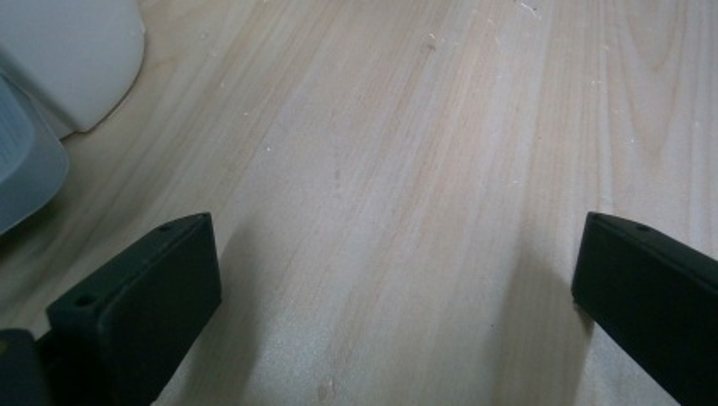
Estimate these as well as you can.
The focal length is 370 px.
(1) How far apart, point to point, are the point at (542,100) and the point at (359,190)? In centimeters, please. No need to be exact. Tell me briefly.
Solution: Estimated: 7 cm.
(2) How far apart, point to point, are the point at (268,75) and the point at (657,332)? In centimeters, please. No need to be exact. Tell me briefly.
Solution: Estimated: 13 cm.
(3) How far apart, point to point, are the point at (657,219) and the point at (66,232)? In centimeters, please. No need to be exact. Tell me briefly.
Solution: Estimated: 17 cm.
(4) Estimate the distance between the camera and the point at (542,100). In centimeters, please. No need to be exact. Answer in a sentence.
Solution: I'd say 13 cm.
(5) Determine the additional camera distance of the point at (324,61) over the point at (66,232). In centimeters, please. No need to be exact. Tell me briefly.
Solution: Approximately 3 cm.
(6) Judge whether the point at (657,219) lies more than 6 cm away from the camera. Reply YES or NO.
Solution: YES.
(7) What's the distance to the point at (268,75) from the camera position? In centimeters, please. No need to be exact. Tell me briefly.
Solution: About 13 cm from the camera.
